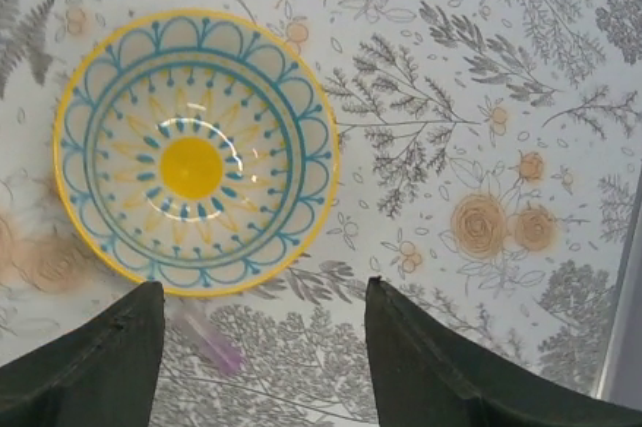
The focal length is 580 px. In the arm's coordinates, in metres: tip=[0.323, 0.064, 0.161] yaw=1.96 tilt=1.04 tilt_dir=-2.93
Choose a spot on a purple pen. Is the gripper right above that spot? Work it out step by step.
Purple pen: pixel (189, 320)
Going straight down, the gripper lands at: (202, 294)
Gap right in the picture ~ 0.002 m
Gap up in the picture ~ -0.013 m
Picture right, in the arm's axes = (cos(yaw), sin(yaw)) = (cos(1.96), sin(1.96)) = (-0.379, 0.925)
Picture up, in the arm's axes = (-sin(yaw), cos(yaw)) = (-0.925, -0.379)
Move = gap right * picture right + gap up * picture up = 0.002 * (-0.379, 0.925) + (-0.013) * (-0.925, -0.379) = (0.011, 0.007) m
New position = tip + move = (0.323, 0.064) + (0.011, 0.007) = (0.334, 0.071) m
Distance to move = sqrt(0.011**2 + 0.007**2) = 0.013 m
Lined up (within 0.02 m)? 0.013 < 0.02, so yes
